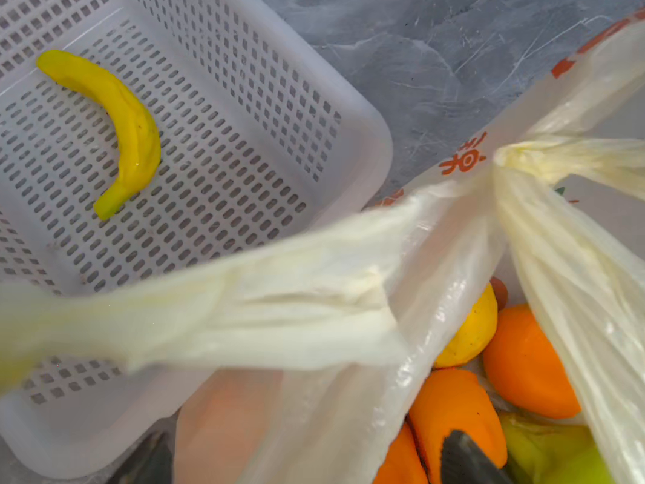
Of the banana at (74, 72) and the green fruit at (558, 466), which would the gripper's fingertips have to travel farther to reach? Return JSON.

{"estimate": "banana"}

Getting the yellow fruit at (477, 329) to the banana means moving it which way on screen, right or left? Return JSON.

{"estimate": "left"}

In the image, is the yellow fruit at (477, 329) up or down from the green fruit at (558, 466)? Return JSON.

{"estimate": "up"}

